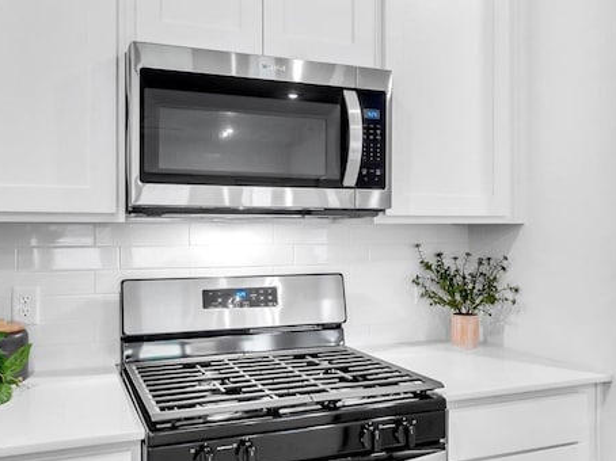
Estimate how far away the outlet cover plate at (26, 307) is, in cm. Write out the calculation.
Edges: (26, 286), (27, 325)
Actual span ≈ 11.7 cm
Span in the image = √((27 - 26)² + (325 - 286)²) = 39 px
Focal length ≈ 570 px
Distance from the camera = focal length × actual span / span in the image = 570 × 11.7 / 39 = 171.0 cm
